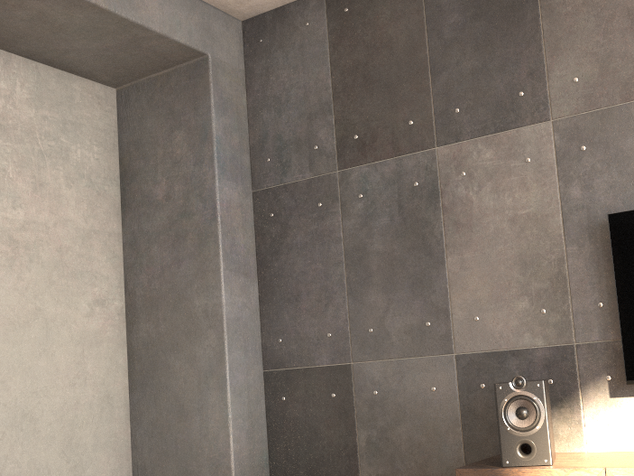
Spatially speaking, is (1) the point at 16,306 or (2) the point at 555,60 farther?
(1) the point at 16,306

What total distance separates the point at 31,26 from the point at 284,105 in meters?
1.33

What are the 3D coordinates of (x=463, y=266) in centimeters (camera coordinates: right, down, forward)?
(70, 13, 379)

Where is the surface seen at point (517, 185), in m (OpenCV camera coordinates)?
(0.93, -0.24, 3.68)

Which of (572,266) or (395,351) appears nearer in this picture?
(572,266)

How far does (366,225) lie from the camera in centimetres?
412

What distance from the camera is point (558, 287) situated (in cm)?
351

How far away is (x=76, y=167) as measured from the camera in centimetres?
453

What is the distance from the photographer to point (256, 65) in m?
4.66

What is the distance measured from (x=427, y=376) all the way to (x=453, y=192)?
0.90 meters

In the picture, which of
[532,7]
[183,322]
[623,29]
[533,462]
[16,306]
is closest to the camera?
[533,462]

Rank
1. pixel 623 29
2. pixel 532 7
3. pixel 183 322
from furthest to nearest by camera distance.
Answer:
pixel 183 322 → pixel 532 7 → pixel 623 29

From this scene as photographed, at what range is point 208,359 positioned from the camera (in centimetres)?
425

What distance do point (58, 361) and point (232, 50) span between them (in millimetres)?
1971

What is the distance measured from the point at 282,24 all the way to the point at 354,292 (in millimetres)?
1596

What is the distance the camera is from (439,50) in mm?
3993

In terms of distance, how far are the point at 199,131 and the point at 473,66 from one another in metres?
1.53

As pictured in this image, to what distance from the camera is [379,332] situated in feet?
13.2

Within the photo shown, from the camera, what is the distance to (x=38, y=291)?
165 inches

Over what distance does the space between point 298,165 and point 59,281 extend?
1.41 m

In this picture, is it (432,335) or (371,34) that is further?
(371,34)

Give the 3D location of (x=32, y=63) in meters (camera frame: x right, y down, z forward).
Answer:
(-1.52, -0.92, 4.41)

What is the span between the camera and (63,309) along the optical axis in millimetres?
4298
